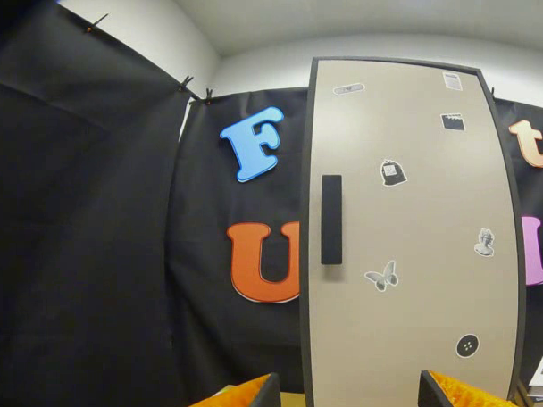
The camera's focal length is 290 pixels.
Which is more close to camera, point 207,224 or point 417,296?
point 417,296
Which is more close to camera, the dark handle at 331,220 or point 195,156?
dark handle at 331,220
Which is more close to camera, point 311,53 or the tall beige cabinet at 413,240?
tall beige cabinet at 413,240
